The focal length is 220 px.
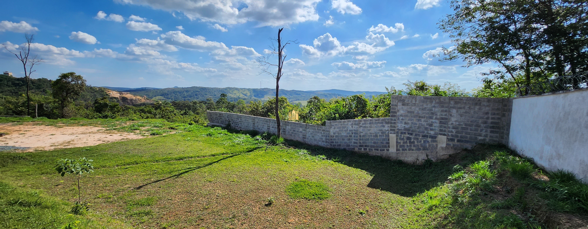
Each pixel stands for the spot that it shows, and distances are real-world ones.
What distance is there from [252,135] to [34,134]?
10567 millimetres

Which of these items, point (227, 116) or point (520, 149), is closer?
point (520, 149)

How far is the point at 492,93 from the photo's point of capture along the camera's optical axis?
7.19 metres

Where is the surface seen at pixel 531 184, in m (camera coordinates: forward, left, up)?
(3.49, -3.84, -1.13)

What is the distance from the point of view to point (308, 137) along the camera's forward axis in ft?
32.3

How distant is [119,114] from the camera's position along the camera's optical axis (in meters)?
20.2

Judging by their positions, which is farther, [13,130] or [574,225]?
[13,130]

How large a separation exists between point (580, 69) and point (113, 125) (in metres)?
20.0

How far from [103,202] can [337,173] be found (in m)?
5.64

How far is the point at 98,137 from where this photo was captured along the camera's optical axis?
10594 mm

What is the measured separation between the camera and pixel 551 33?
5035 mm

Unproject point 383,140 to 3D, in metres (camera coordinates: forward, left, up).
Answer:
(7.89, -3.25, -0.95)

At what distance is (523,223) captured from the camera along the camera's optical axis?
2.79 m

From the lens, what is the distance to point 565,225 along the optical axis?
8.27 feet

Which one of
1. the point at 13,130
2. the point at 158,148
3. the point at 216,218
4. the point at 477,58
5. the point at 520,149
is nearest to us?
the point at 216,218

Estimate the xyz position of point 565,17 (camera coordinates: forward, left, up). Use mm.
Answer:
(4859, -6104, 2176)

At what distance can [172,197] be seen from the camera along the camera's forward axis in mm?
4727

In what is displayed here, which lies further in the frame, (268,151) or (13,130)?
(13,130)

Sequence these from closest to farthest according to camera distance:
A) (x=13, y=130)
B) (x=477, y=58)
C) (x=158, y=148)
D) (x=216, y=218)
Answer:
1. (x=216, y=218)
2. (x=477, y=58)
3. (x=158, y=148)
4. (x=13, y=130)

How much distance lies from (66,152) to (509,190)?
12.5m

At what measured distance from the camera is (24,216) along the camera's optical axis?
2.78 meters

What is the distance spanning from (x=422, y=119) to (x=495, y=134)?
1837mm

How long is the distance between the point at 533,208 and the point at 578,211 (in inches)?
15.4
